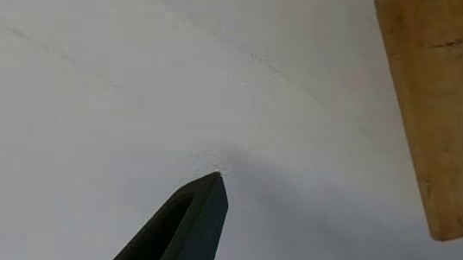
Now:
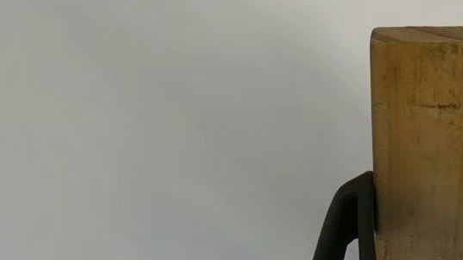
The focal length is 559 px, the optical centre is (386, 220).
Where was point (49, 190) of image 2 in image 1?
out of view
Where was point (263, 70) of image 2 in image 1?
out of view
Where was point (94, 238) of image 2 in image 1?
out of view
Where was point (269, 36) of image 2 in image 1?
out of view
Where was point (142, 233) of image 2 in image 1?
out of view
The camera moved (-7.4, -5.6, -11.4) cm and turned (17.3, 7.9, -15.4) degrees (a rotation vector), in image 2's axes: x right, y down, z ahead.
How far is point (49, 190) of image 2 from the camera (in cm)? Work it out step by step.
Same point in image 1: out of view, so can't triangulate
Depth ≈ 26.1 cm
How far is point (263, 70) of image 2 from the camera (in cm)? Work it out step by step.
Same point in image 1: out of view, so can't triangulate
Depth ≈ 25.8 cm
